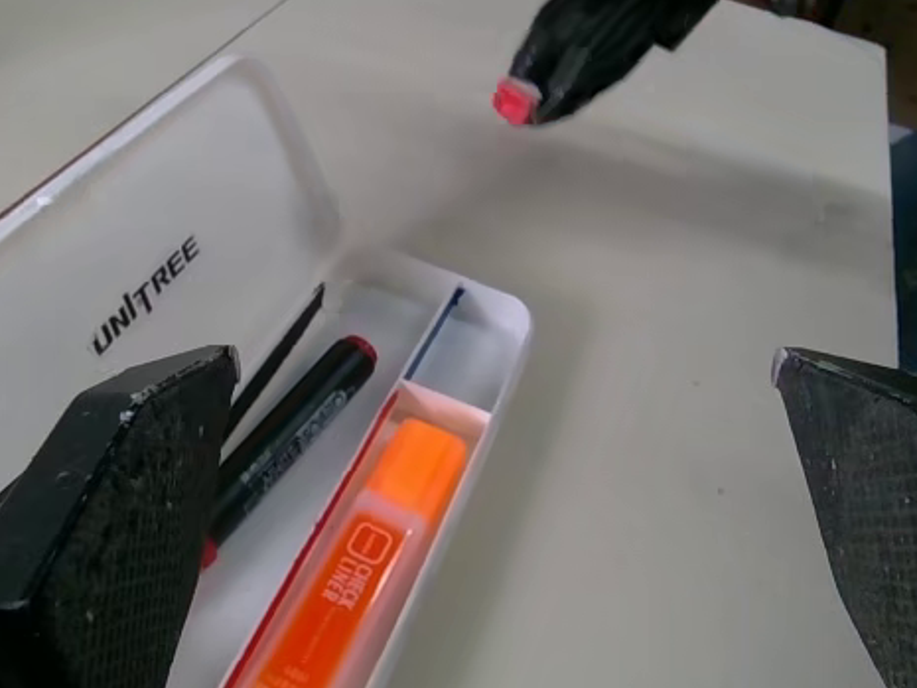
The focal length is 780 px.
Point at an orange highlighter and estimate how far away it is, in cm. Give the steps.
Location: (304, 679)
Edges: (314, 569), (398, 613)
Span in pixels = √((398 − 314)² + (613 − 569)²) = 95 px
Real span ≈ 2.9 cm
Depth = focal length × real span / span in pixels = 780 × 2.9 / 95 = 23.8 cm
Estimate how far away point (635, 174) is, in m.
0.426
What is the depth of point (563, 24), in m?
0.310
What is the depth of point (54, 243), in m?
0.221
